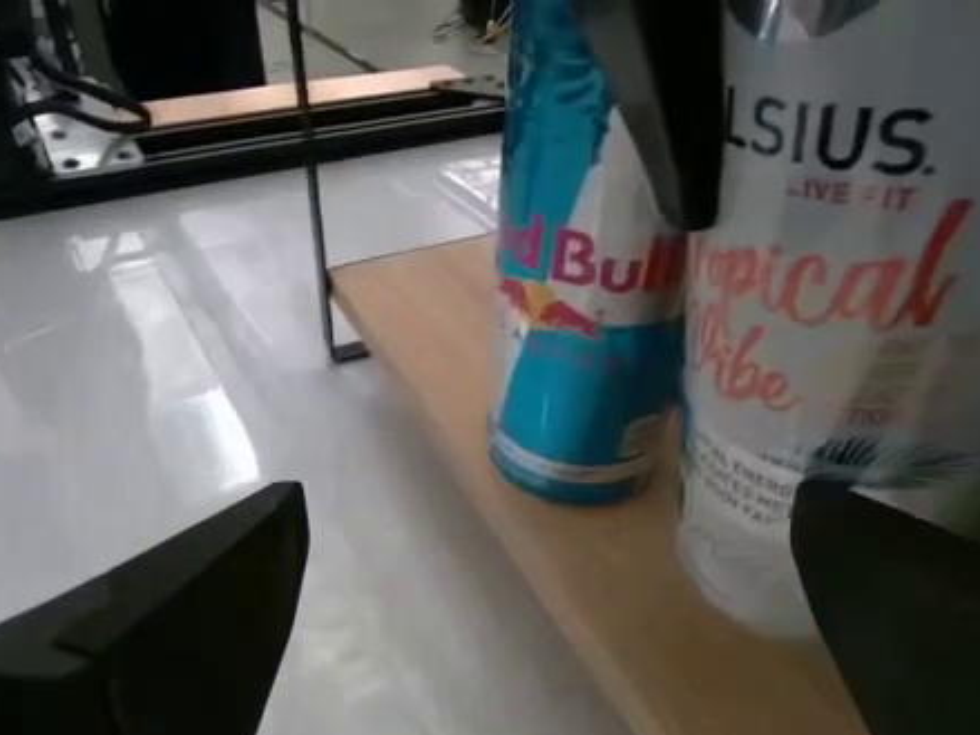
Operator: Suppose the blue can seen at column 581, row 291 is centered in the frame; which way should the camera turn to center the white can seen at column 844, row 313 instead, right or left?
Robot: right
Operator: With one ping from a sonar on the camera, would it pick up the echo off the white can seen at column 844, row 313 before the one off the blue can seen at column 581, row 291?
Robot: yes
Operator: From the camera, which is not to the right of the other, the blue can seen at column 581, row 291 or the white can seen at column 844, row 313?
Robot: the blue can
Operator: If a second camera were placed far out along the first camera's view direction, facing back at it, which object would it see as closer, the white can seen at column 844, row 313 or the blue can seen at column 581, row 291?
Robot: the blue can
